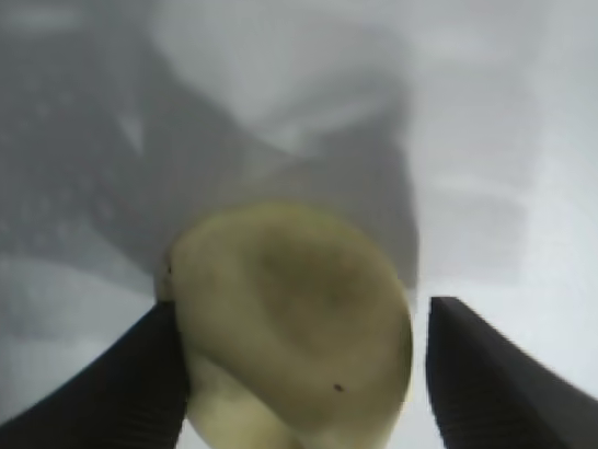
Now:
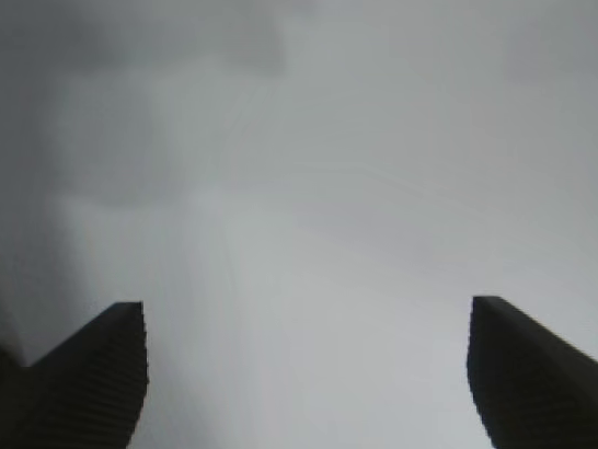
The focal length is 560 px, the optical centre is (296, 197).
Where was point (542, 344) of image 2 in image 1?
on the gripper
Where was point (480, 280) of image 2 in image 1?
out of view
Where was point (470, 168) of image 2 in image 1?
out of view
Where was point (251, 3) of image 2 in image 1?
out of view
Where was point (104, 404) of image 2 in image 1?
on the gripper
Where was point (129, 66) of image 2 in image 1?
out of view
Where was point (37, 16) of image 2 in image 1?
out of view
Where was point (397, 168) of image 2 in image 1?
out of view
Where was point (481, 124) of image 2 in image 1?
out of view
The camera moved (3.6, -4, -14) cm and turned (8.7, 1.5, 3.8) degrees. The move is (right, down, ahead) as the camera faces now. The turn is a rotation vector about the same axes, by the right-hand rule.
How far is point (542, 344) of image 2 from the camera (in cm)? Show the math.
In image 1: it moves with the camera, so can't triangulate
Depth by eye ~ 9.6 cm
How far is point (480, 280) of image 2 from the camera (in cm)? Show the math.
In image 1: out of view, so can't triangulate
Depth by eye ~ 30.3 cm
